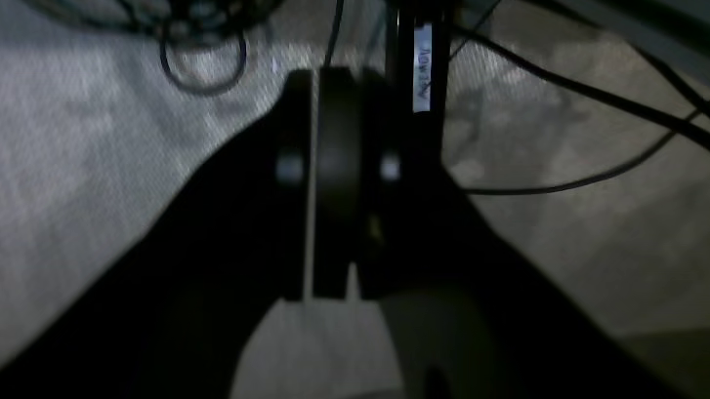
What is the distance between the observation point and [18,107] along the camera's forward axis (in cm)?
64.4

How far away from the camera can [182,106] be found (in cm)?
66.8

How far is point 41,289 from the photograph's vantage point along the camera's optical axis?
0.81 metres

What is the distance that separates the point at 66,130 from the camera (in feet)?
2.19

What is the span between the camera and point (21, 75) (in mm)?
622

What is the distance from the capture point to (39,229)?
0.75m

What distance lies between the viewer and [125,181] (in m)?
0.72

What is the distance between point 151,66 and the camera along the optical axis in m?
0.63

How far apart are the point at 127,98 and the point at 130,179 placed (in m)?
0.12

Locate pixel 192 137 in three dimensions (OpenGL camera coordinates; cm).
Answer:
(-21.5, 8.4, -69.4)

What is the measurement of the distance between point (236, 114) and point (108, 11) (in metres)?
0.20

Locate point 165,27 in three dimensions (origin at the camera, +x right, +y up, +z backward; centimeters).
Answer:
(-22.7, 20.6, -61.2)

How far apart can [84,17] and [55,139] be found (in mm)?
177

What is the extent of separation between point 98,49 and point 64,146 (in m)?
0.15

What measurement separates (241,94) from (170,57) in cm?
9.8

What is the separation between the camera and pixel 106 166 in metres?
0.70

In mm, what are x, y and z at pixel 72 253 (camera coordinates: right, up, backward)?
(-416, -78, -778)
